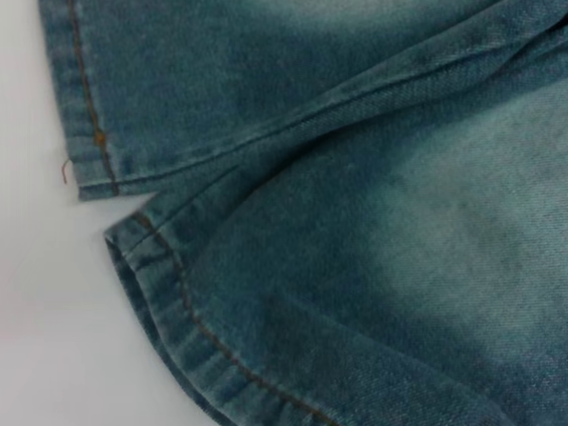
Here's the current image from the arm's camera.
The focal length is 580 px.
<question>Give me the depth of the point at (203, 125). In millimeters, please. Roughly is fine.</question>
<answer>About 241 millimeters</answer>
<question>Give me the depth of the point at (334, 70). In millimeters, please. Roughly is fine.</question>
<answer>About 245 millimeters</answer>
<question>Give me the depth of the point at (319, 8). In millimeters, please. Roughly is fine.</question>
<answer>About 251 millimeters</answer>
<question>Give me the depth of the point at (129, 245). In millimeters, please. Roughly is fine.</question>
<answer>About 234 millimeters</answer>
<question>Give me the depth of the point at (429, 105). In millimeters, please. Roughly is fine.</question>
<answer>About 236 millimeters</answer>
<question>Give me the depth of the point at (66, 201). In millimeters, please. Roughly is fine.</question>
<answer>About 243 millimeters</answer>
